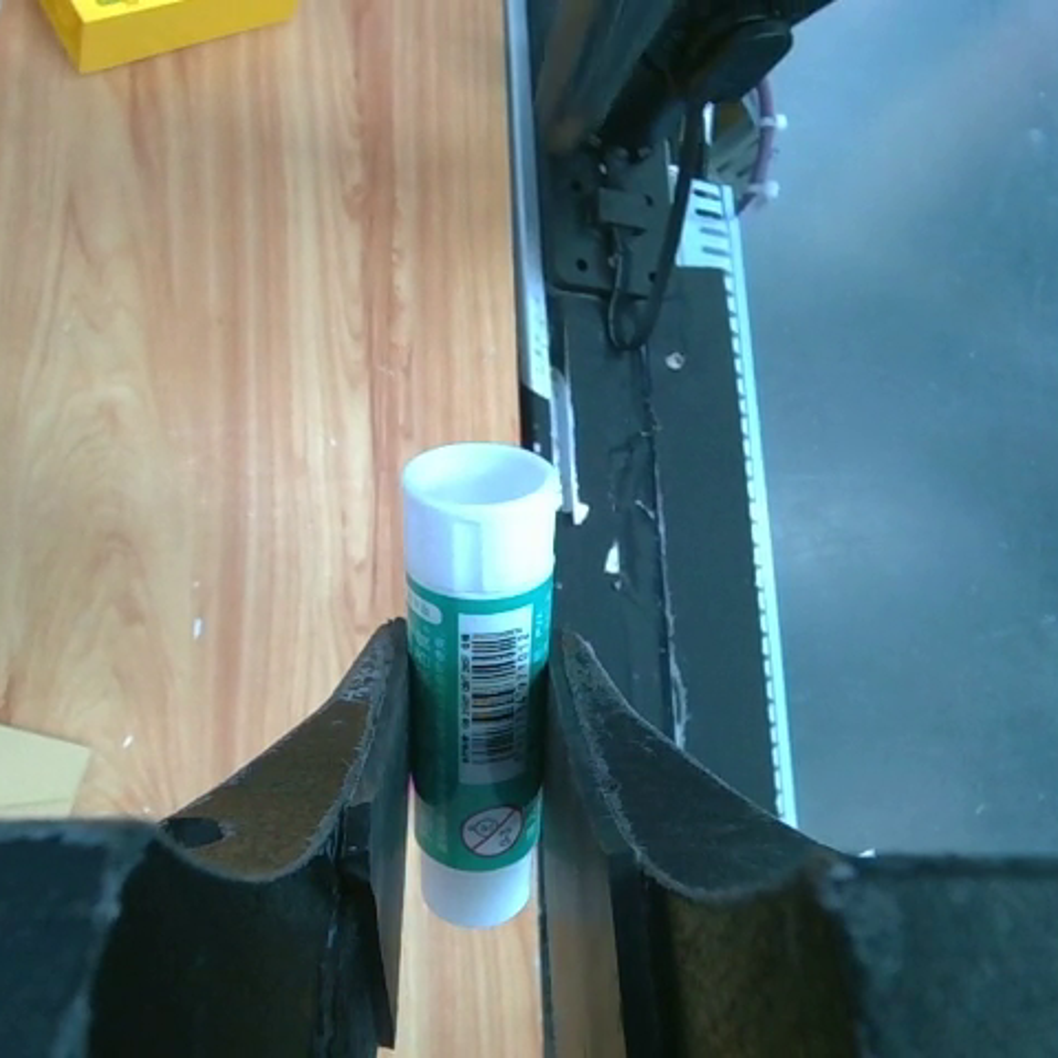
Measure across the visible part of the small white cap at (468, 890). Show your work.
Physical size: about 1.6 cm
Endpoints: (423, 892), (531, 888)
Apparent size = sqrt((531 - 423)^2 + (892 - 888)^2) = 108 px
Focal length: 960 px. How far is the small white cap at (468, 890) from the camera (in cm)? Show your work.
Distance from the camera = focal length * physical size / apparent size = 960 * 1.6 / 108 = 14.2 cm
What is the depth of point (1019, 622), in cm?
54.4
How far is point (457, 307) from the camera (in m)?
0.422
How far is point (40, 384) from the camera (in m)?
0.342
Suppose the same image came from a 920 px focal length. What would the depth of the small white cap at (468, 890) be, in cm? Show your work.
Distance from the camera = focal length * physical size / apparent size = 920 * 1.6 / 108 = 13.6 cm
